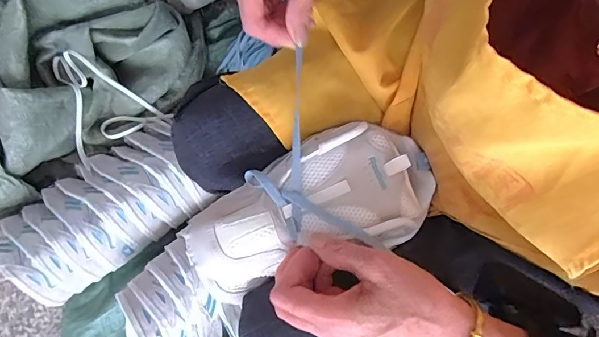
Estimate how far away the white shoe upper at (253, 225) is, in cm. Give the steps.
Edges: (186, 253), (430, 165)
Real span ≈ 22.7 cm
Span in the image = √((430 − 186)² + (253 − 165)²) = 259 px
Focal length ≈ 400 px
Distance from the camera = focal length × real span ÷ span in the image = 400 × 22.7 ÷ 259 = 35.1 cm
